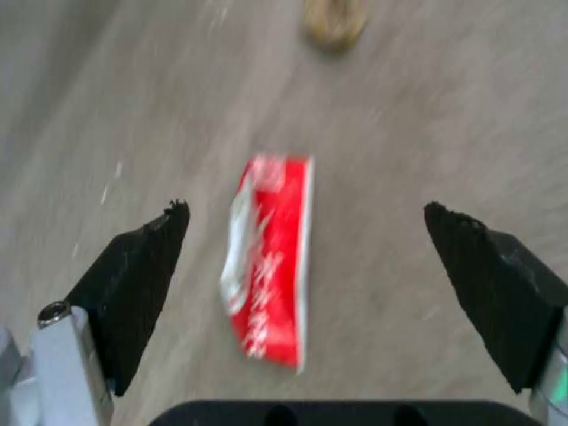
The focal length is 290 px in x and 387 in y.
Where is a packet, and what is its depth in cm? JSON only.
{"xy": [269, 260], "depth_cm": 29.6}
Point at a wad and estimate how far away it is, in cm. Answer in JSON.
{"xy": [335, 21], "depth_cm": 35.3}
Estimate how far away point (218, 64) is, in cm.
39.5
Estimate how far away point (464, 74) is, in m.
0.336
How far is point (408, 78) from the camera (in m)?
0.345
